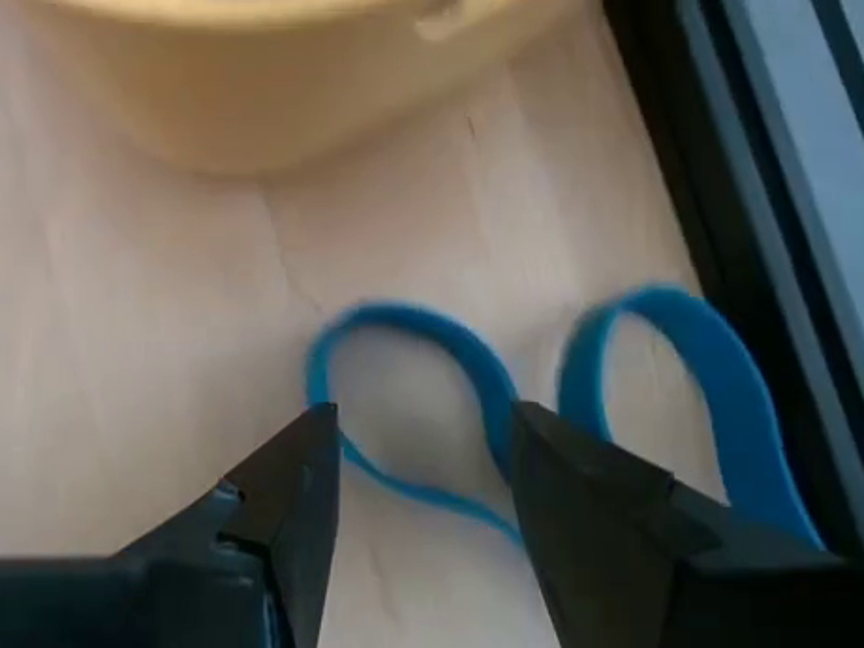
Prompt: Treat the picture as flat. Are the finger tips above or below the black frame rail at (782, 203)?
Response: In the picture, the finger tips are below the black frame rail at (782, 203).

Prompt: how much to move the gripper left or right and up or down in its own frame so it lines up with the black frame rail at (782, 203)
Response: It's 0.089 m right and 0.035 m up in the gripper's frame.

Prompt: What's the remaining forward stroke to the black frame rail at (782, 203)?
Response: 0.049 m from the fingertips.

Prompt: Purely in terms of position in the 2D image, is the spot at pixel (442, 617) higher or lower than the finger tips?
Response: The spot at pixel (442, 617) is lower in the 2D image.

